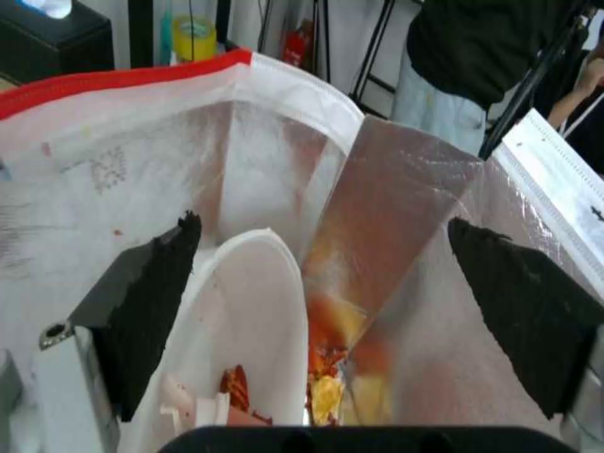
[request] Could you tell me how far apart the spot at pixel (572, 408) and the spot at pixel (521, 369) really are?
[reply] 1.4cm
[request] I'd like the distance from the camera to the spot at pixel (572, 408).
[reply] 7.7cm
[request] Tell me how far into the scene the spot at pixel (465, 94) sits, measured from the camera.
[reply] 85.5cm
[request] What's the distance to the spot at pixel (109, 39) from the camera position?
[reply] 56.0cm
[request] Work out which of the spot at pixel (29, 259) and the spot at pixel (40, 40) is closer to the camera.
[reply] The spot at pixel (29, 259)
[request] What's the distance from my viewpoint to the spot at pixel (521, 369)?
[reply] 9.1cm
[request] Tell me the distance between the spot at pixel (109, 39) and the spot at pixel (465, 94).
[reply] 86.4cm
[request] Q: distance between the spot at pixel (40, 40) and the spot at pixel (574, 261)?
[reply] 68.3cm
